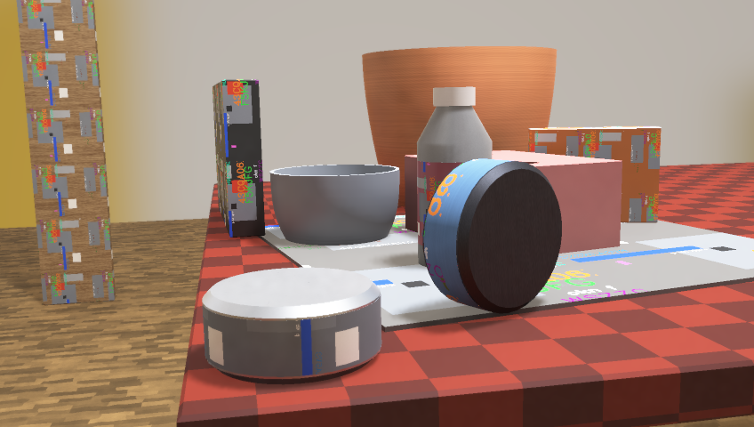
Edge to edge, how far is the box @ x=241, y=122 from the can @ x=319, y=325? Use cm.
28.2

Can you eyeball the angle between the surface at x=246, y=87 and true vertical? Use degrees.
0

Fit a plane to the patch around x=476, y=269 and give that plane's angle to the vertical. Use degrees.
1

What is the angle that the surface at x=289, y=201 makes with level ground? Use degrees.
85

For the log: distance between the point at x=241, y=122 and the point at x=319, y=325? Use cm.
37.5

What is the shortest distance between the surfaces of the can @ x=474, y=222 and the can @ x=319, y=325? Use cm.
4.2

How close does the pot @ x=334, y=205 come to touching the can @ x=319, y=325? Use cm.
21.3

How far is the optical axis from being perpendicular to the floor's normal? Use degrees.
8

